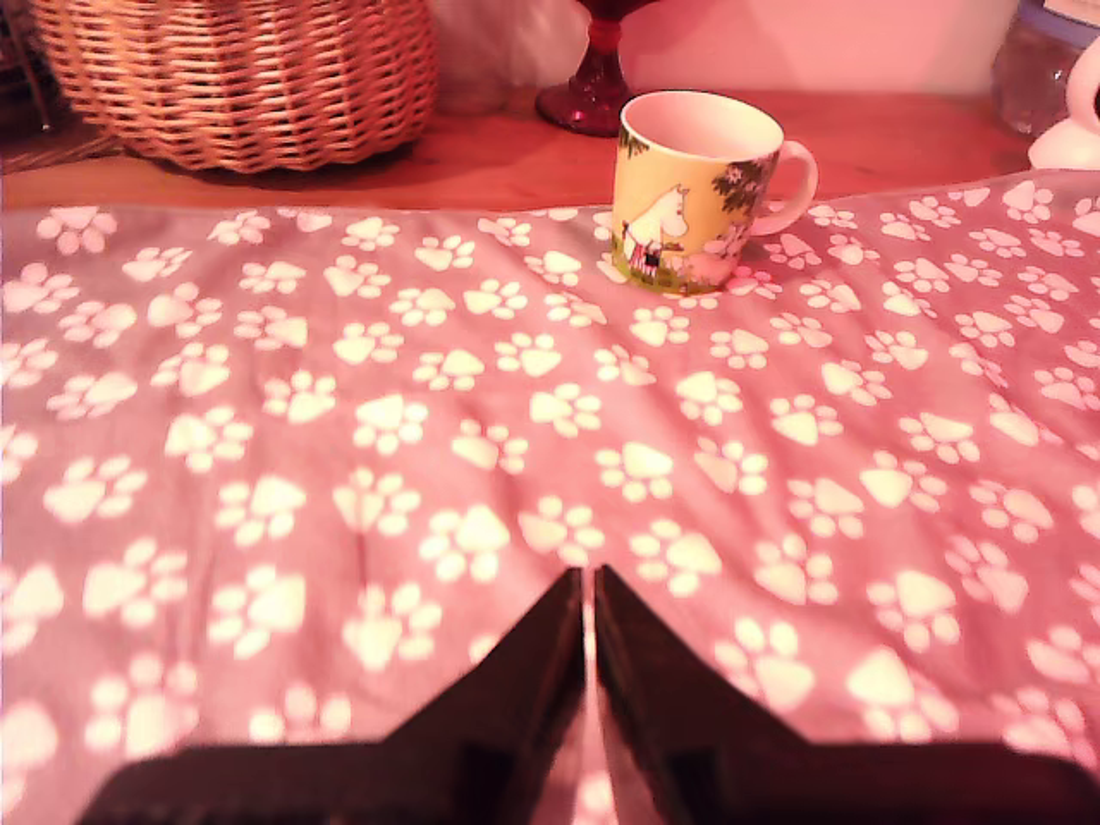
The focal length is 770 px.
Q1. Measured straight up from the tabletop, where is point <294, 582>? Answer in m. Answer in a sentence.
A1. It's 0.00m up.

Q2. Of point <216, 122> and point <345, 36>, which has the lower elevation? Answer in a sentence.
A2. It's point <216, 122>.

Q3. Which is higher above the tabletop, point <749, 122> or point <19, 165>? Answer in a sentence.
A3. Point <749, 122> is higher.

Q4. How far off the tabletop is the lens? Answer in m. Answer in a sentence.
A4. The camera is at 0.23m.

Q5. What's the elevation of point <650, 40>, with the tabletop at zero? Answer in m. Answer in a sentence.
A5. Its height is 0.03m.

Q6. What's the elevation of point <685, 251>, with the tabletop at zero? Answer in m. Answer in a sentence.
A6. It's 0.03m up.

